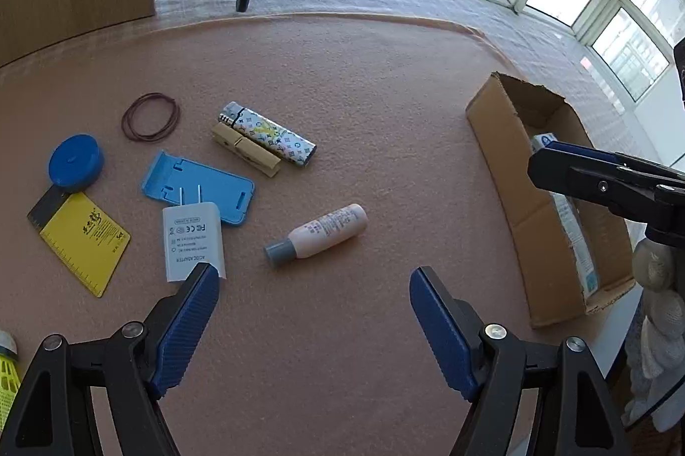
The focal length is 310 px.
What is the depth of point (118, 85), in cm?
24.3
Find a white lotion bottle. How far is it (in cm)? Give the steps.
Position in the image: (344, 223)
Opposite edges: (310, 221), (323, 250)
Span in the image = sqrt((323 - 310)^2 + (250 - 221)^2) = 32 px
Real span: about 2.0 cm
Distance from the camera = focal length * real span / span in the image = 310 * 2.0 / 32 = 19.4 cm
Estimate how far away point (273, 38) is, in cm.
31.6
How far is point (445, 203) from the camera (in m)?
0.25
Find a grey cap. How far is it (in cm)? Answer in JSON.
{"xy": [281, 252], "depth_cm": 18.6}
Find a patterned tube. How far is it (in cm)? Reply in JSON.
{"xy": [278, 140], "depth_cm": 23.4}
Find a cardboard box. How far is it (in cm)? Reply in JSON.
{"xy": [511, 108], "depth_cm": 24.3}
